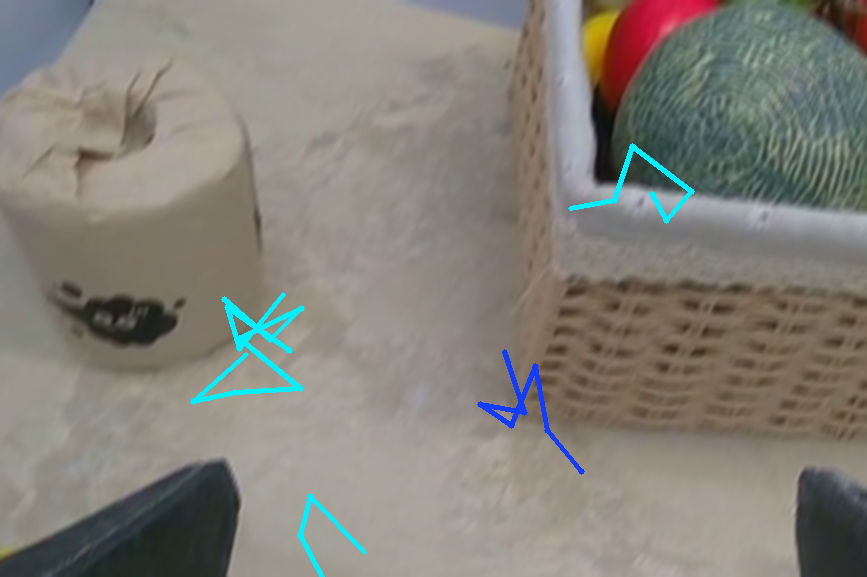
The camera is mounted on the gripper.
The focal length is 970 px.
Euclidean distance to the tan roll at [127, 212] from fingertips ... 31 cm
